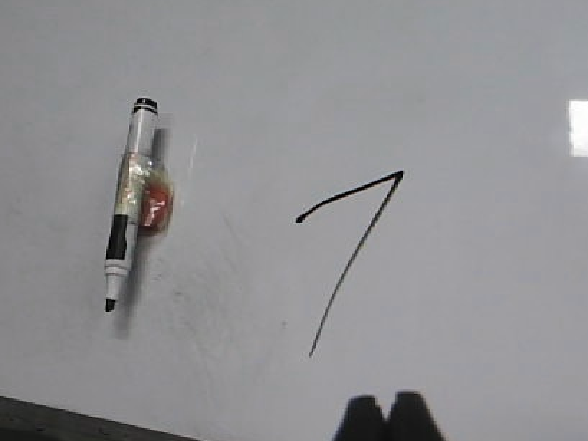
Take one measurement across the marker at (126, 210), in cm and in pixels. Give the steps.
Actual size ≈ 13.7 cm
Edge pixels: (108, 311), (147, 98)
Apparent size = √((147 - 108)² + (311 - 98)²) = 217 px
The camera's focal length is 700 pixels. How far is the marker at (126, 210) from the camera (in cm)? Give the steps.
Depth = focal length × actual size / apparent size = 700 × 13.7 / 217 = 44.2 cm
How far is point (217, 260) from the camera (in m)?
0.414
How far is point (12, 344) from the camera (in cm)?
45.6
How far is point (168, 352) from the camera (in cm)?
40.6
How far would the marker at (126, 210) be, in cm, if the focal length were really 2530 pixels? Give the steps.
Depth = focal length × actual size / apparent size = 2530 × 13.7 / 217 = 159.7 cm
